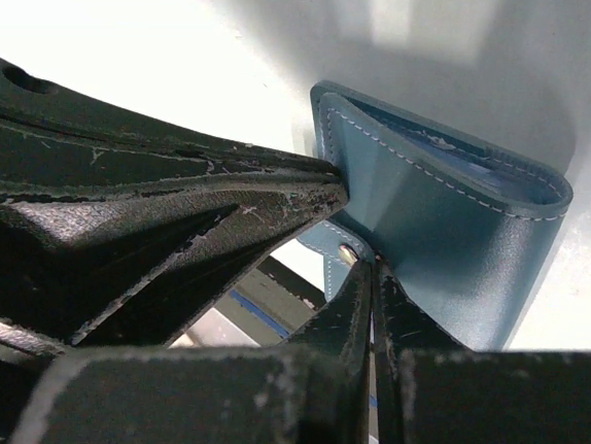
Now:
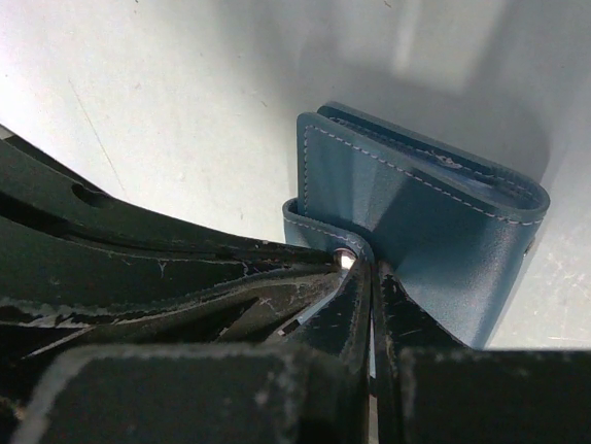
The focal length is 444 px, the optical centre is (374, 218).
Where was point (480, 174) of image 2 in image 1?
[482, 155]
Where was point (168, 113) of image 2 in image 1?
[191, 91]
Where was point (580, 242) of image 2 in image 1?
out of view
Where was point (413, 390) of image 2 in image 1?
on the gripper
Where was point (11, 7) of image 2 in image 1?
out of view
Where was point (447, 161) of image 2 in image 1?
[448, 141]
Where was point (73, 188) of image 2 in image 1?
moved
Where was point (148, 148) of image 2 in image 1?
hidden
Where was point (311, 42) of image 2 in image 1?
[309, 17]
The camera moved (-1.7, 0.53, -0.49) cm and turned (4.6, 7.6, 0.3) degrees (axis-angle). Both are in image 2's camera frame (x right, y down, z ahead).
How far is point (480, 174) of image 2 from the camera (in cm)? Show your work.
In image 1: (482, 155)
Lens distortion: small
Corrected for the turn = (482, 155) rotated by (-4.6, -7.6, -0.3) degrees = (420, 192)
Disparity in x = 420 - 480 = -60 px
Pixels from centre = 420 - 374 = 46 px
Depth = (focal length × move right - pixels from centre × move ahead) / disparity = (444 × (-1.7) - 46 × (-0.49)) / (-60) = (-754.8 - (-22.54)) / (-60) = -732.26 / (-60) = 12.2 cm
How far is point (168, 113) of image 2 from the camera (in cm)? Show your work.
In image 1: (191, 91)
Lens distortion: small
Corrected for the turn = (191, 91) rotated by (-4.6, -7.6, -0.3) degrees = (122, 123)
Disparity in x = 122 - 168 = -46 px
Pixels from centre = 122 - 374 = -252 px
Depth = (focal length × move right - pixels from centre × move ahead) / disparity = (444 × (-1.7) - (-252) × (-0.49)) / (-46) = (-754.8 - 123.48) / (-46) = -878.28 / (-46) = 19.1 cm
